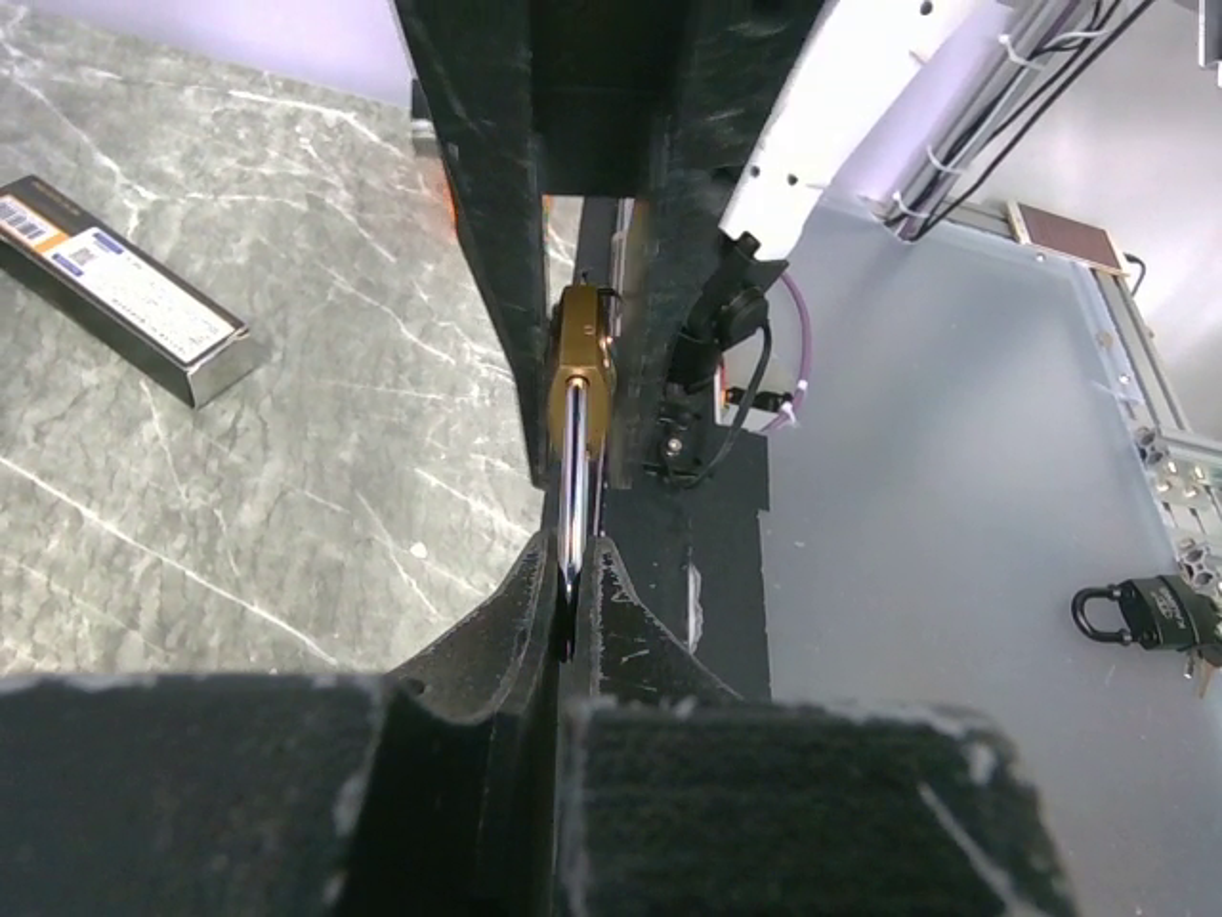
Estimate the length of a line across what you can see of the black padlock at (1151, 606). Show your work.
Actual span ≈ 5.9 cm
Endpoints: (1143, 648), (1158, 575)
Span in pixels = √((1158 - 1143)² + (648 - 575)²) = 75 px
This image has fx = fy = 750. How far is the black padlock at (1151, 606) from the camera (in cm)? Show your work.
Depth = focal length × actual span / span in pixels = 750 × 5.9 / 75 = 59.0 cm
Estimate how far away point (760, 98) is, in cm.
12.8
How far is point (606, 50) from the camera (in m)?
0.139
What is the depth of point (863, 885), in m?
0.029
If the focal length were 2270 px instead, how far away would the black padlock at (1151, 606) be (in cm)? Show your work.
Depth = focal length × actual span / span in pixels = 2270 × 5.9 / 75 = 178.6 cm
